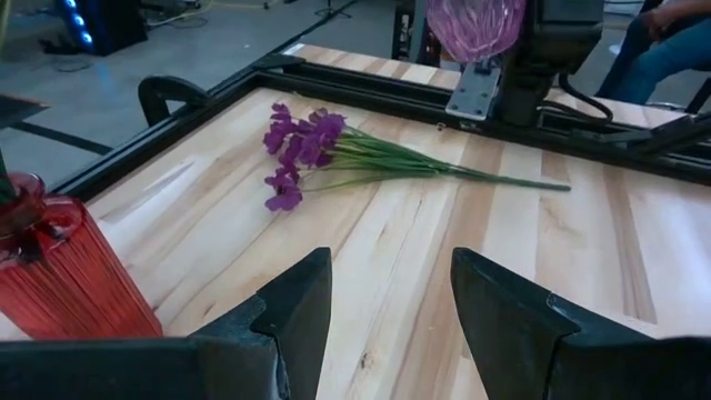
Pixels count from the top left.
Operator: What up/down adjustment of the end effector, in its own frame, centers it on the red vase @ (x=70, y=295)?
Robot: Shift 0.046 m down.
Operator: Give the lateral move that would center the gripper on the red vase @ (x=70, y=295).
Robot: 0.152 m to the left, more or less.
